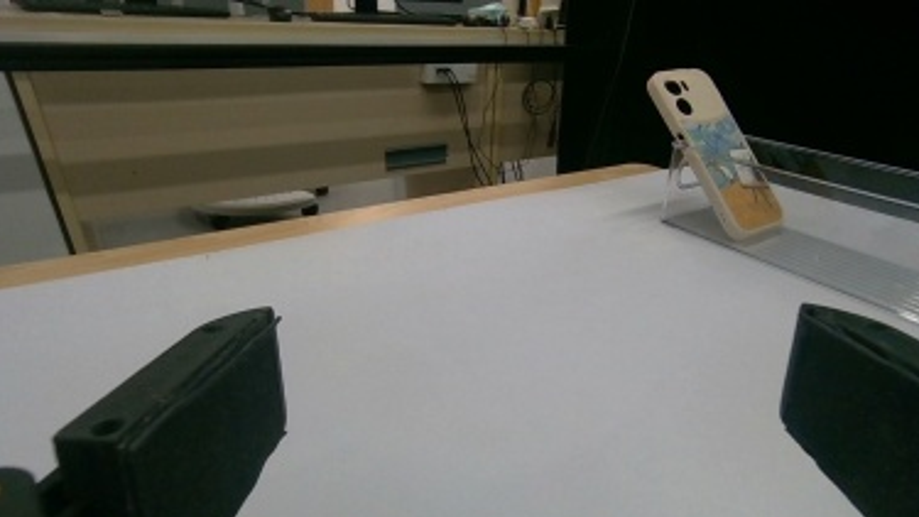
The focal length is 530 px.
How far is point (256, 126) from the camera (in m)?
1.34
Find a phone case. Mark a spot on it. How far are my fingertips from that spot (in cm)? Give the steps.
Where the fingertips would meet: pixel (522, 328), depth ≈ 11.4 cm
Phone case: pixel (682, 91), depth ≈ 47.7 cm
Forward = object depth - fingertip depth = 47.7 - 11.4 = 36.3 cm
Right of the fingertips ≈ 17.5 cm
Down from the fingertips ≈ -18.9 cm
Distance = √(forward² + right² + down²) = √(36.3² + 17.5² + (-18.9)²) = 44.5 cm
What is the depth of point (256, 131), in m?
1.35
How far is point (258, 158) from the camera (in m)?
1.39
